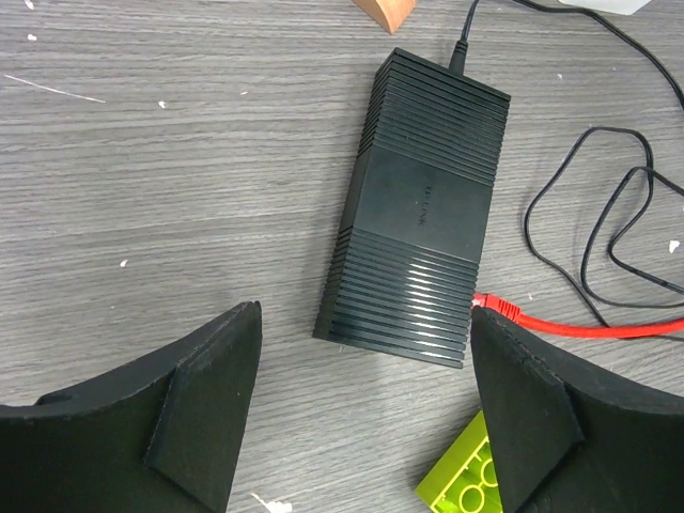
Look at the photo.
### Figure out whether the surface at <556, 171> or the surface at <32, 305> is nearer the camera.
surface at <32, 305>

### Figure out whether the surface at <556, 410> or the surface at <533, 275> is nearer the camera.
surface at <556, 410>

### How far is the surface at <528, 233> located from the surface at <533, 275> in centimetres?
2.4

